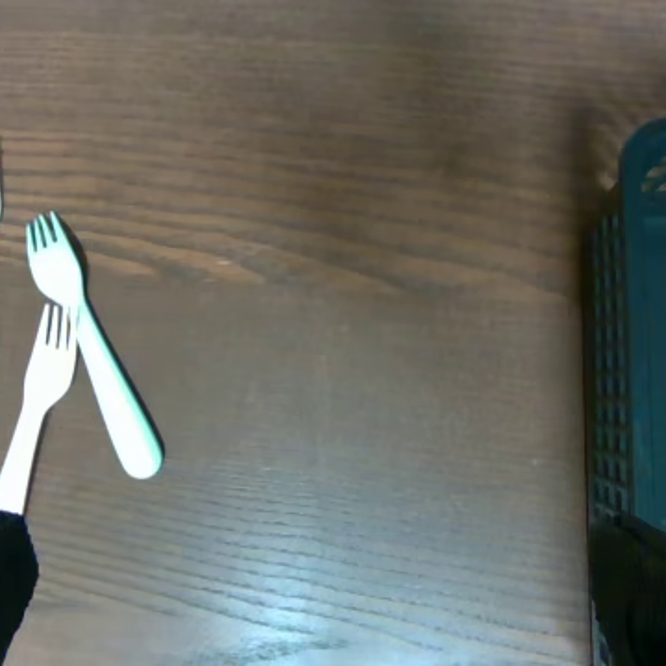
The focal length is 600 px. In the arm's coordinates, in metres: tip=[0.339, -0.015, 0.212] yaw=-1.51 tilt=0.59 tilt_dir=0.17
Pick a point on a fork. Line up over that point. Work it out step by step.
Fork: at (54, 265)
Going straight down, the gripper lands at: (332, 453)
Error right in the picture ≈ -0.156 m
Error up in the picture ≈ 0.101 m
Picture right, in the arm's axes = (cos(yaw), sin(yaw)) = (cos(-1.51), sin(-1.51)) = (0.061, -0.998)
Picture up, in the arm's axes = (-sin(yaw), cos(yaw)) = (0.998, 0.061)
Move = error right × picture right + error up × picture up = -0.156 × (0.061, -0.998) + 0.101 × (0.998, 0.061) = (0.091, 0.162) m
Goal = tip + move = (0.339, -0.015) + (0.091, 0.162) = (0.430, 0.147) m
Length of the move = √(0.091² + 0.162²) = 0.186 m
Lined up already (within 0.02 m)? 0.186 ≥ 0.02, so no
